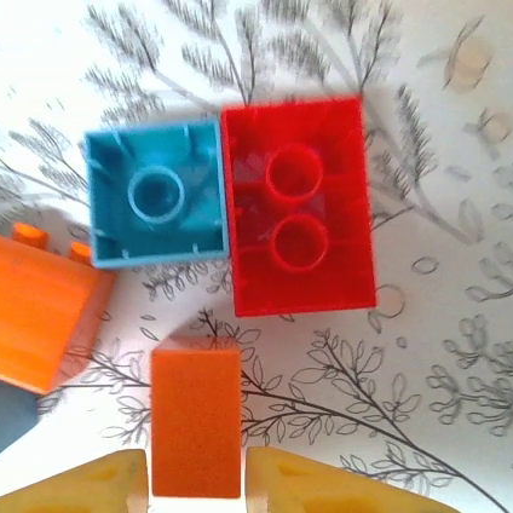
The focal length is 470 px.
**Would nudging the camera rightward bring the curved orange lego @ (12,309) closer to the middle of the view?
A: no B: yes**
A

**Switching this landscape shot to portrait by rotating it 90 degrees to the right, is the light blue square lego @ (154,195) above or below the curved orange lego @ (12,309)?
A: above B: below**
B

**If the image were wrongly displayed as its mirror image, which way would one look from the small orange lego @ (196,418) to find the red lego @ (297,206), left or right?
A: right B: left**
B

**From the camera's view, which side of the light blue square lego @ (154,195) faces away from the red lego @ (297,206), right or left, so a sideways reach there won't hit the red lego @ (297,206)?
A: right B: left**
B

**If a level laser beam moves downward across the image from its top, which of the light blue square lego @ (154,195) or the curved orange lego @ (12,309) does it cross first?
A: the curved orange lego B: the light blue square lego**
B

